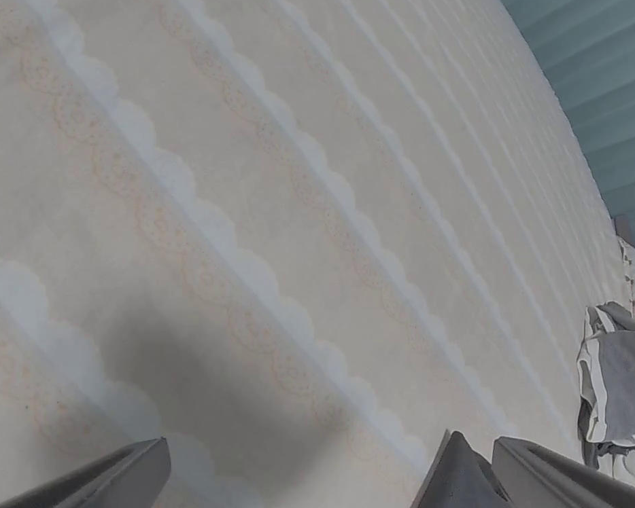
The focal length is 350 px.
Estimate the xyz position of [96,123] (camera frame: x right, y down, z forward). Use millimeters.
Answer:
(-91, -55, 128)

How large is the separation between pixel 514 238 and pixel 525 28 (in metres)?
1.283

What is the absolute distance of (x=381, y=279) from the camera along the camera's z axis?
0.207m

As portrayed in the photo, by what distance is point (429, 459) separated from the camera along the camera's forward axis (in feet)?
0.639

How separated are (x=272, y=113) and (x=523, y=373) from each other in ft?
1.038

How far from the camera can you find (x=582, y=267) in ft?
1.833

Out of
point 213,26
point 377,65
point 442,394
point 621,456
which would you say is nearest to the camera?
point 213,26

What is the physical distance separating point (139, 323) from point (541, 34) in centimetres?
159.4

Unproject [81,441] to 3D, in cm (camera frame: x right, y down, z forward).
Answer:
(-8.1, 6.2, 9.7)

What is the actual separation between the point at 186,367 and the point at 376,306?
11.1cm

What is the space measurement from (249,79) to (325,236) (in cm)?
9.7

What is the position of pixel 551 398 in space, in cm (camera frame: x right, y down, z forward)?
(26.8, 16.3, 33.7)

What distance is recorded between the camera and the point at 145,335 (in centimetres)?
12.2

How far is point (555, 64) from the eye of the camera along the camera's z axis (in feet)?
3.671

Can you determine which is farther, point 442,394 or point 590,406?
point 590,406

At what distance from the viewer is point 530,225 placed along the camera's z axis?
1.325 ft

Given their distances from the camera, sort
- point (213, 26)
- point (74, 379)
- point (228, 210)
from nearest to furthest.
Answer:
point (74, 379), point (228, 210), point (213, 26)

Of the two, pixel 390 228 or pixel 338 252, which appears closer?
pixel 338 252

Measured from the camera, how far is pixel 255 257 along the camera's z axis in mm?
160

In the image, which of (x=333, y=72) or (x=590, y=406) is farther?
(x=590, y=406)

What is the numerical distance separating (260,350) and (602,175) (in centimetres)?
172.0

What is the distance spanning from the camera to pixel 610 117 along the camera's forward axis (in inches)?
43.27

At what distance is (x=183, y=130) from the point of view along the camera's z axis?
0.153m
